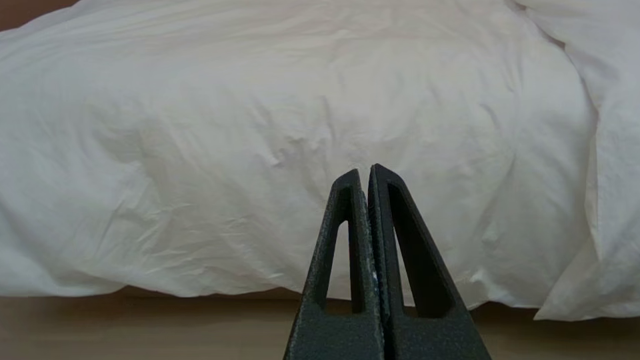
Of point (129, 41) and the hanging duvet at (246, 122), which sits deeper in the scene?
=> I think point (129, 41).
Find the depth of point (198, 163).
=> Around 728 mm.
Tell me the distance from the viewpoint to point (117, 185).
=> 750 mm from the camera.
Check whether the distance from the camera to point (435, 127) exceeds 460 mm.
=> Yes.
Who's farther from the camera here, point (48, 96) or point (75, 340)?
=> It would be point (75, 340).
